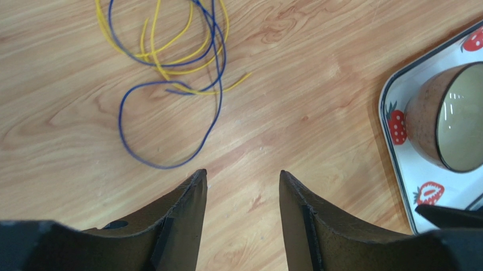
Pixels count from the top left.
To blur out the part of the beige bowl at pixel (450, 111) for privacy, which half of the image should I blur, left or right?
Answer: Right.
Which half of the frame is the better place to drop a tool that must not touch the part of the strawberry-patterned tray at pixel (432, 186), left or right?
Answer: Left.
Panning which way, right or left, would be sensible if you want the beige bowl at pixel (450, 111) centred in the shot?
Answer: Right.
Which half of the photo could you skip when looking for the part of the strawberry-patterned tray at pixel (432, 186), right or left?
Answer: Left.
